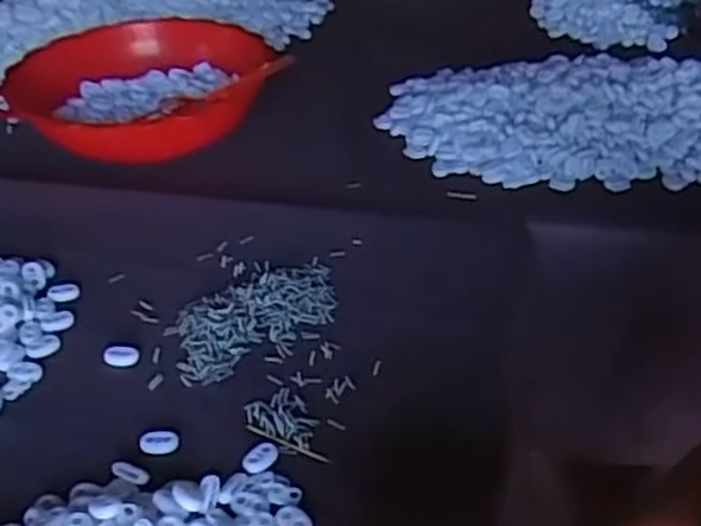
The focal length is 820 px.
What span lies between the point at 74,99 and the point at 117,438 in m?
0.469

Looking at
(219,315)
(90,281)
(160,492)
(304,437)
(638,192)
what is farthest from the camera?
(638,192)

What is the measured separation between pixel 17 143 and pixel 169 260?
0.258 metres

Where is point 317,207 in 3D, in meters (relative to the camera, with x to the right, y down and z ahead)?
(-0.027, -0.046, 0.703)

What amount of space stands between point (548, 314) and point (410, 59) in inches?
19.10

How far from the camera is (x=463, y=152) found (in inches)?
29.91

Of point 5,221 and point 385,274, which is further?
point 5,221

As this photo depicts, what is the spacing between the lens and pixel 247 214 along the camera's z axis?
701mm

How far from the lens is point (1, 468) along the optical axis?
488 mm

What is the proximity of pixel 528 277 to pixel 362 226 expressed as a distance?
141mm

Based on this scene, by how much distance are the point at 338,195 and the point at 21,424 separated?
0.318 m

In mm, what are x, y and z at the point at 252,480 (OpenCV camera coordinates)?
(-56, 124, 463)

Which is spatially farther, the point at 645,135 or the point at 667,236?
the point at 645,135

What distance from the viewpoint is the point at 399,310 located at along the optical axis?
584mm

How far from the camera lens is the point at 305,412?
0.508m

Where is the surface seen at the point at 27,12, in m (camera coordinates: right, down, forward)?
(-0.378, -0.293, 1.031)

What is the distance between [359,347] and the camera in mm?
551

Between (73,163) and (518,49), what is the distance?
0.556 m

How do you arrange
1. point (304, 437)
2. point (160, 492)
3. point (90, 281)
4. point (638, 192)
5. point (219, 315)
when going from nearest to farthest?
1. point (160, 492)
2. point (304, 437)
3. point (219, 315)
4. point (90, 281)
5. point (638, 192)

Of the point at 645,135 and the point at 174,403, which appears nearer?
the point at 174,403

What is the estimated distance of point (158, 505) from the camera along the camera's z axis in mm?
437

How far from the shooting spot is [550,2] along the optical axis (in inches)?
40.83

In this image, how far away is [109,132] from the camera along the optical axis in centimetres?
72.3
